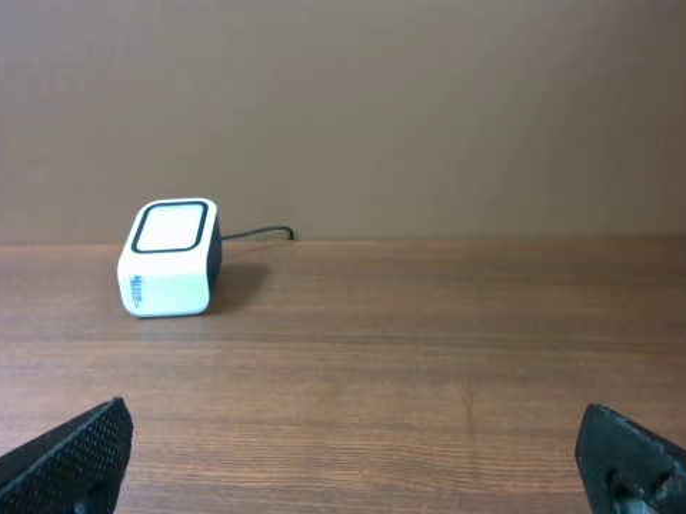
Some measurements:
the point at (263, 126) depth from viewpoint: 58 centimetres.
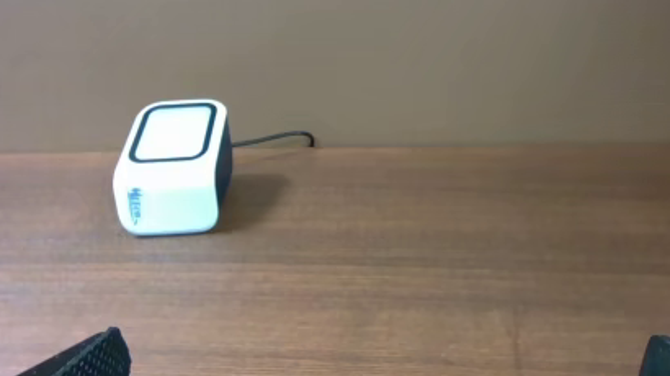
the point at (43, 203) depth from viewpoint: 57 centimetres.
